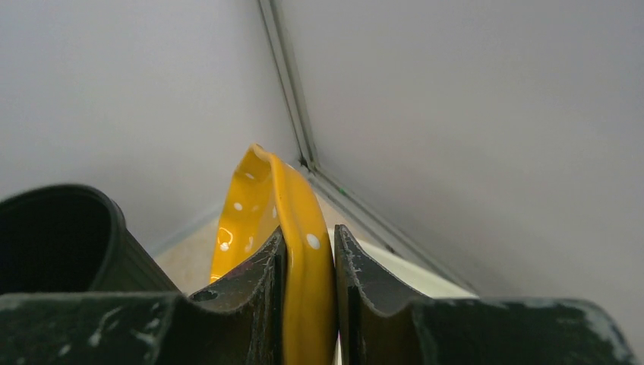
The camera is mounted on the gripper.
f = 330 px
the plate at [292, 229] z distance from camera: 118 millimeters
Euclidean the plate at [292, 229]–the spot at [233, 242]: 149 millimeters
range to the spot at [8, 244]: 374 millimeters
larger camera distance the spot at [413, 191] or the spot at [574, 228]: the spot at [413, 191]
the spot at [159, 131] depth from viewpoint: 545 millimeters
depth of the spot at [405, 290]: 74 millimeters
the spot at [233, 242] range from camera: 252 millimeters
